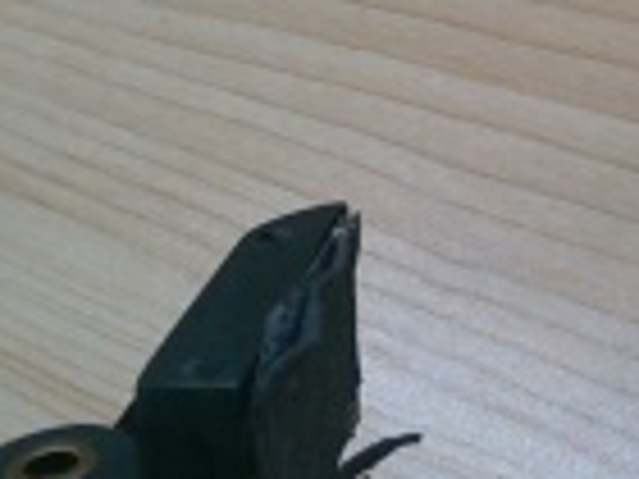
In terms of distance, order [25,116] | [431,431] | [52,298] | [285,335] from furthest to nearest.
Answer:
[25,116] > [52,298] > [431,431] > [285,335]

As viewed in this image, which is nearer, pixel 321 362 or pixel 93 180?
pixel 321 362

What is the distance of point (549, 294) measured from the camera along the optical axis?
147mm

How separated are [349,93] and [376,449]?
73 mm

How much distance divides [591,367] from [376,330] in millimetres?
35

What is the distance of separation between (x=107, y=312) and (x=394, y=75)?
67 mm

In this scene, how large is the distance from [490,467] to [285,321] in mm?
67

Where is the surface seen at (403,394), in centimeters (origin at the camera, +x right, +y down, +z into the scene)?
(1.3, 2.3, 14.9)

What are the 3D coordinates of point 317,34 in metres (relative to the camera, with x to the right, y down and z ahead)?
(0.000, -0.041, 0.204)

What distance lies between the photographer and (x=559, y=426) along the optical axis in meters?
0.135

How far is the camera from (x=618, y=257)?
14.6 centimetres

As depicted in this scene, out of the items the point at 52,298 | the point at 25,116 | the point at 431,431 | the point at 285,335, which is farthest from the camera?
the point at 25,116

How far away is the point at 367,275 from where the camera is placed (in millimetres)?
164

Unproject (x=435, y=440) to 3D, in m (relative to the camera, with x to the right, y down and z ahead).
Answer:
(0.017, 0.029, 0.142)

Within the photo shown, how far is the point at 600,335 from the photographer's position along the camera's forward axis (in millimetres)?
140

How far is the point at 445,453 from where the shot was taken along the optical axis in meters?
0.140

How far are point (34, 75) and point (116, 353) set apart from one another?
8.4cm

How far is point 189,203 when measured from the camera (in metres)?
0.190

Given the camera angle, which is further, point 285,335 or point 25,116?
point 25,116

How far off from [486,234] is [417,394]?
0.029m

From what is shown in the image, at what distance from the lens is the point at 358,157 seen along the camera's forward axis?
18.0 centimetres

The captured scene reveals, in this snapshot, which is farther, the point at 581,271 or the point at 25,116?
the point at 25,116

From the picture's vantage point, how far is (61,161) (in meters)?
0.212
